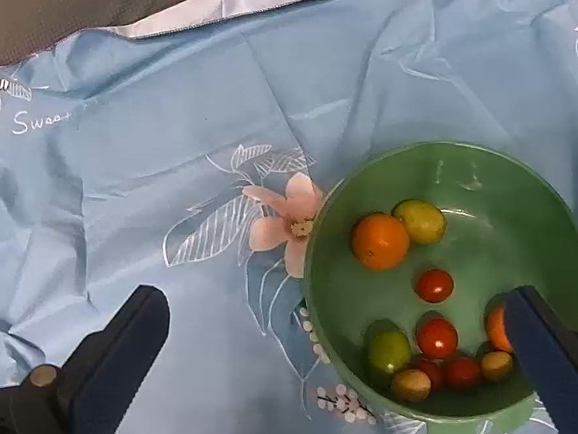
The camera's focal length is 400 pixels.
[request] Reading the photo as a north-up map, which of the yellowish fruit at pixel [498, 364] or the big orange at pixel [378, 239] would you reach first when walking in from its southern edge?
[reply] the yellowish fruit
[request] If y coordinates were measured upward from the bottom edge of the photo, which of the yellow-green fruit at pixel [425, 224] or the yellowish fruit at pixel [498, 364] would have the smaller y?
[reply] the yellowish fruit
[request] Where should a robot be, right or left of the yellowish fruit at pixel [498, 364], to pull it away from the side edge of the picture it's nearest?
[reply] left
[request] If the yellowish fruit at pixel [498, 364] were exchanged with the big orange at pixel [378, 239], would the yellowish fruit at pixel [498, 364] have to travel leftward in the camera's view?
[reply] yes
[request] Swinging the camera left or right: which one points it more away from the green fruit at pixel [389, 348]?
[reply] left
